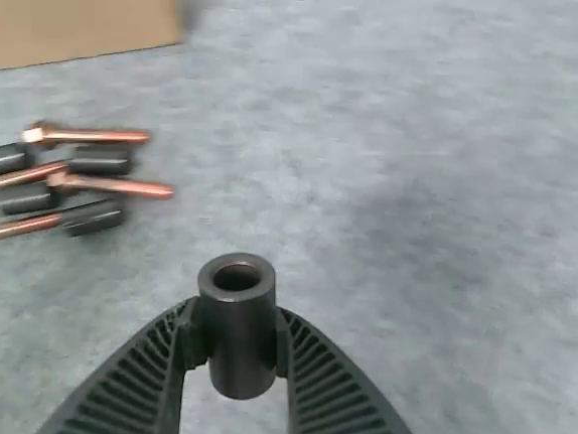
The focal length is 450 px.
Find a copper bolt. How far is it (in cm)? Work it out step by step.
Location: (46, 135)
Edges: (23, 132), (143, 143)
Span in pixels = sqrt((143 - 23)^2 + (143 - 132)^2) = 121 px
Physical span: about 7.4 cm
Depth = focal length * physical span / span in pixels = 450 * 7.4 / 121 = 27.5 cm
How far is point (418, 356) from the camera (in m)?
0.26
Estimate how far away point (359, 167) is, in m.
0.29
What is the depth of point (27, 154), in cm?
29.7
